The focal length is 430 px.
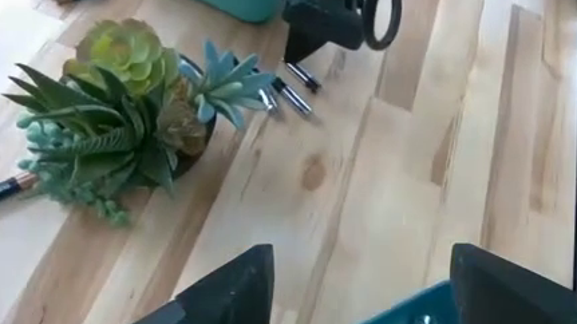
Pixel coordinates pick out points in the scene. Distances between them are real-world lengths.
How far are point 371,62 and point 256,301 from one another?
14.98 inches

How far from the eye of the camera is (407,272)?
1.122 ft

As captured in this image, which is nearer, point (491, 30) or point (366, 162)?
point (366, 162)

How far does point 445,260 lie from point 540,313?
306mm

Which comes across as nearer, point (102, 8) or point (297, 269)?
point (297, 269)

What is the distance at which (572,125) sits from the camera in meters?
0.447

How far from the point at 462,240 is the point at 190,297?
0.337 metres

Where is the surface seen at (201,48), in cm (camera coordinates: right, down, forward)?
(-7.6, -10.0, 40.1)

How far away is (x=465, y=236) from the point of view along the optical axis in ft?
1.197

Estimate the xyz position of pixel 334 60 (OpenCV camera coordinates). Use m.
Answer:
(0.045, -0.097, 0.425)

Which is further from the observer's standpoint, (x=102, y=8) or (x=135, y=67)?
(x=102, y=8)

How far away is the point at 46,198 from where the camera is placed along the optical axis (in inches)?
12.71

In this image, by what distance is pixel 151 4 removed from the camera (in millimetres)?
413

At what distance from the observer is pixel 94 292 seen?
301mm

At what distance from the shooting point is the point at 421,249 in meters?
0.352

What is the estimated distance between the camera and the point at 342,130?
39.1 cm

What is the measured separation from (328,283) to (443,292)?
0.296 ft

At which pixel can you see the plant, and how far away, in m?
[102,135], 0.249 m
